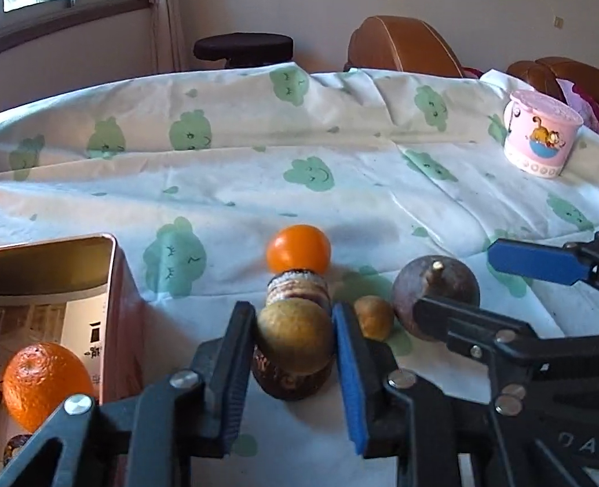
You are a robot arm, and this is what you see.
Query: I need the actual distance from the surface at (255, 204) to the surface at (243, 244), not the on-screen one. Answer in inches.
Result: As the crow flies, the surface at (255, 204) to the surface at (243, 244) is 2.0 inches.
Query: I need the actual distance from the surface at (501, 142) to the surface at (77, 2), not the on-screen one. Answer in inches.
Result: As the crow flies, the surface at (501, 142) to the surface at (77, 2) is 73.1 inches.
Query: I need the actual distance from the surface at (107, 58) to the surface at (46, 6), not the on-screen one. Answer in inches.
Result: As the crow flies, the surface at (107, 58) to the surface at (46, 6) is 19.7 inches.
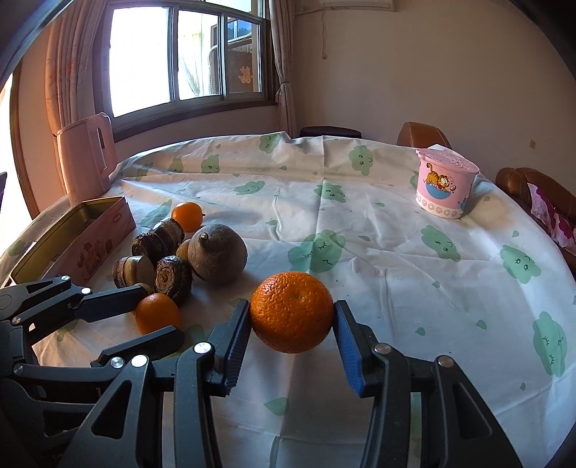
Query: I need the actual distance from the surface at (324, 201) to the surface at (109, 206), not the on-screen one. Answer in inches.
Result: As the crow flies, the surface at (324, 201) to the surface at (109, 206) is 12.9 inches.
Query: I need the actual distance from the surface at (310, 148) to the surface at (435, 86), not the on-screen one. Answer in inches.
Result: As the crow flies, the surface at (310, 148) to the surface at (435, 86) is 87.5 inches.
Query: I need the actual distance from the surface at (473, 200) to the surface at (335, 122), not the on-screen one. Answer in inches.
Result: As the crow flies, the surface at (473, 200) to the surface at (335, 122) is 90.3 inches.
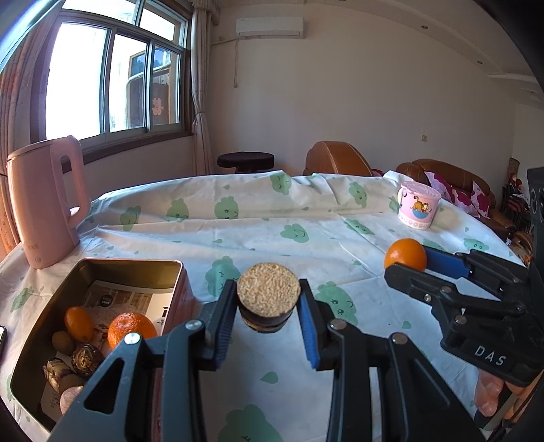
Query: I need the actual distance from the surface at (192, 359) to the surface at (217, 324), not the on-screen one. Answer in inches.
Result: As the crow flies, the surface at (192, 359) to the surface at (217, 324) is 0.8 inches.
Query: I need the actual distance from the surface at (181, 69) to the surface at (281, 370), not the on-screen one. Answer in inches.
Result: As the crow flies, the surface at (181, 69) to the surface at (281, 370) is 98.5 inches.
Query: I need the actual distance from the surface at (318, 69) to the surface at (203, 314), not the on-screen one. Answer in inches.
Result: As the crow flies, the surface at (318, 69) to the surface at (203, 314) is 104.5 inches.
